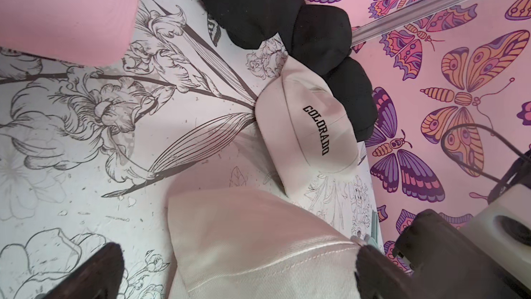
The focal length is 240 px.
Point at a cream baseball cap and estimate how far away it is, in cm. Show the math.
Position in the image: (305, 126)
Endpoints: (282, 70), (324, 173)
Apparent size = sqrt((324 - 282)^2 + (173 - 70)^2) = 111 px
Physical size: about 18.4 cm
Distance = focal length * physical size / apparent size = 240 * 18.4 / 111 = 39.8 cm
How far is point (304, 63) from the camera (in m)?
0.46
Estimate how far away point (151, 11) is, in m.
0.26
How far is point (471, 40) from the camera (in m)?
0.61
